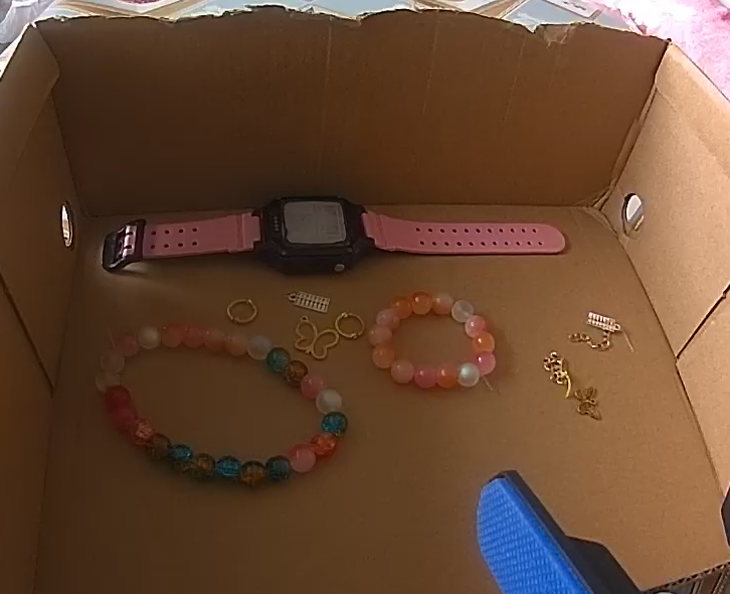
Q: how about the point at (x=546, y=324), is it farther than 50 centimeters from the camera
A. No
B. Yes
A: A
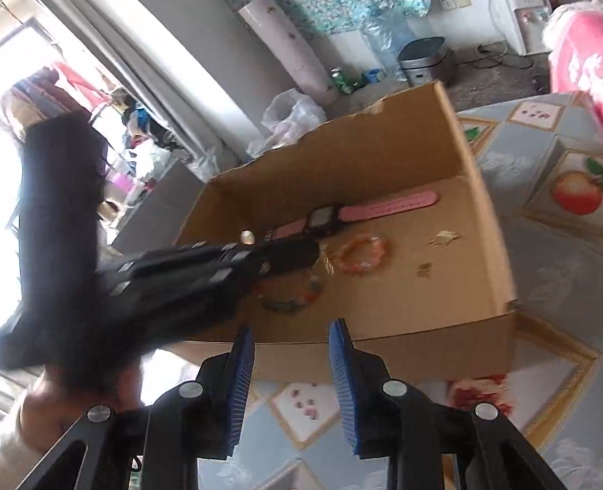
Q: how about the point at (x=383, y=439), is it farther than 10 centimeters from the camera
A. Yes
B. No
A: B
